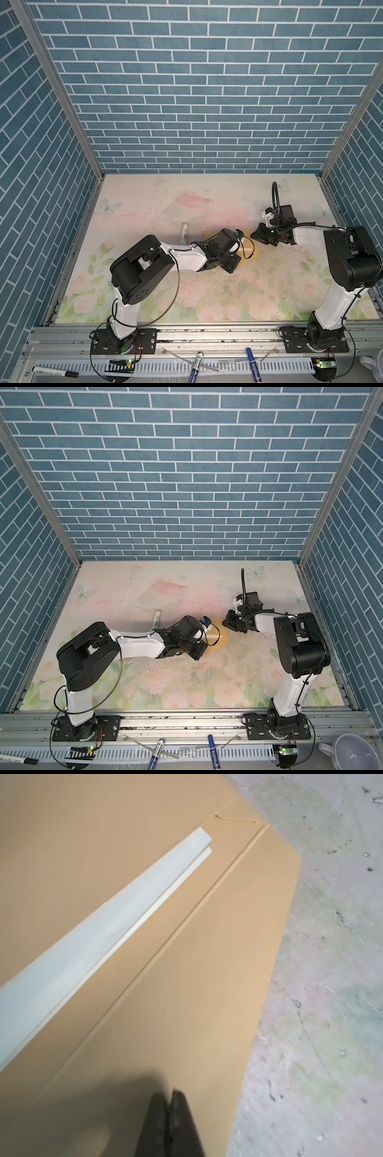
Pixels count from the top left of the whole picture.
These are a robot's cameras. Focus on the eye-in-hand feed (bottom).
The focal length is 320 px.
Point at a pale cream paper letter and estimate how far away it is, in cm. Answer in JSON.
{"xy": [67, 964], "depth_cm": 9.7}
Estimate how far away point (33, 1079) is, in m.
0.09
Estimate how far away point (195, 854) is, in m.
0.12
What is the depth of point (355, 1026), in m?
0.12
